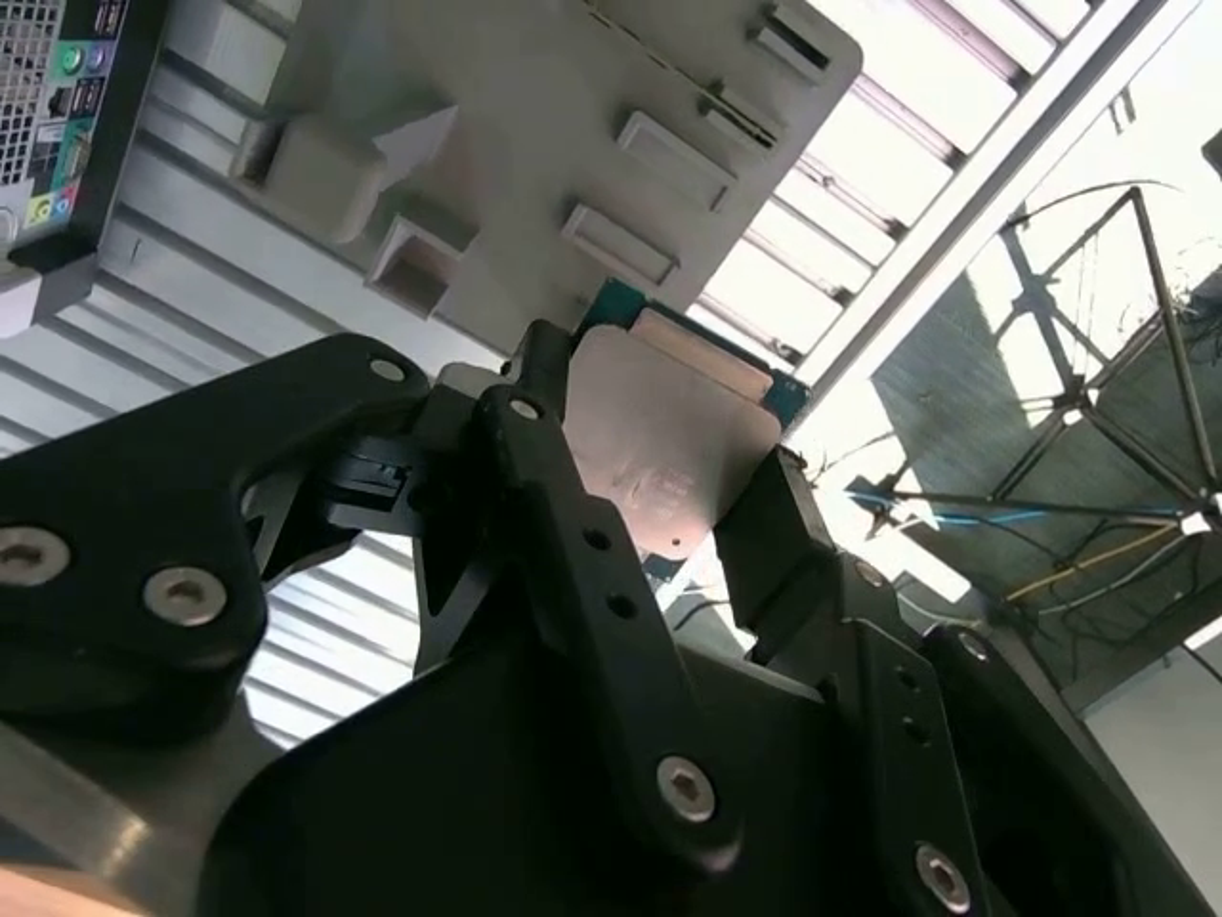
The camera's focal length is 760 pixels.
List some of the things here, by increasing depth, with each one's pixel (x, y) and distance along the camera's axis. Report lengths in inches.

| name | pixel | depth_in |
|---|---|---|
| black metal frame | [552, 747] | 2.7 |
| black metal frame | [1079, 394] | 50.4 |

